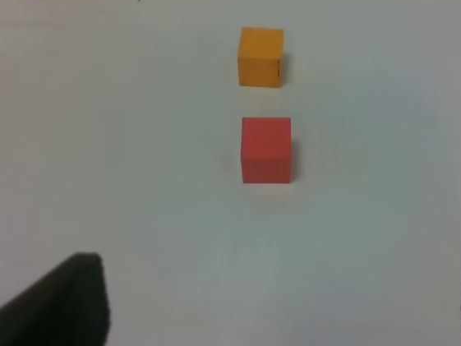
(1) Determine the physical width of the red cube at (265,136). (in mm) Answer in a sentence.
Solution: The red cube at (265,136) measures 39 millimetres across.
(2) what's the real distance the red cube at (265,136) to the orange cube at (260,53)
(in mm) Answer in a sentence.
Solution: The red cube at (265,136) and the orange cube at (260,53) sit about 97 millimetres from each other.
(3) 17 millimetres wide hole, the orange cube at (260,53) pass or not
Solution: Nope.
